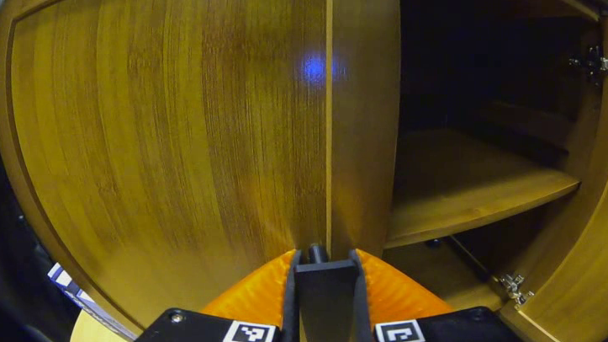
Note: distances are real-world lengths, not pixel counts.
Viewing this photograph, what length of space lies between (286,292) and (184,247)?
0.072 m

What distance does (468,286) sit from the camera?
1.267 ft

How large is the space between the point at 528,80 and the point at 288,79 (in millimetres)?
343

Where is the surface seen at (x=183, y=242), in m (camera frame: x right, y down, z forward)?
(-0.068, 0.048, 0.138)

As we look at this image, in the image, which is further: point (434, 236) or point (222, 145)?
point (434, 236)

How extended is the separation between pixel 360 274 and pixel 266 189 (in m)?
0.063

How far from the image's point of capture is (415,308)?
0.079 m

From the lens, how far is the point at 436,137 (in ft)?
1.234

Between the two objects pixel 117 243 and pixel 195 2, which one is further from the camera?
pixel 117 243

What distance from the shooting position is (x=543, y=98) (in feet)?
0.741

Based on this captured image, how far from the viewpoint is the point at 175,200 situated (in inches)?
4.93

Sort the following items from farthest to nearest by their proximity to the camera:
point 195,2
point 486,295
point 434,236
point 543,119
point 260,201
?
point 486,295, point 543,119, point 434,236, point 260,201, point 195,2

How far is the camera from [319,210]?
135mm

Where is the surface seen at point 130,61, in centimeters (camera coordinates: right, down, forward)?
(-7.8, -5.0, 9.2)

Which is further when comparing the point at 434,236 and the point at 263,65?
the point at 434,236

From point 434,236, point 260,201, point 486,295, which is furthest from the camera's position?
point 486,295

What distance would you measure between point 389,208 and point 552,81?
29.2cm

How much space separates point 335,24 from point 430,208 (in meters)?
0.177

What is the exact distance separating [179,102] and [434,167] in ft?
0.873

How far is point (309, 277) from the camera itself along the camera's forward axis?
0.380 feet

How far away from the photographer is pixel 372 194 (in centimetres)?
13.3

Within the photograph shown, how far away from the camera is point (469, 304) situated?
34.6 cm

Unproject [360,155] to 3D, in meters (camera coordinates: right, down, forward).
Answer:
(0.026, -0.008, 0.121)
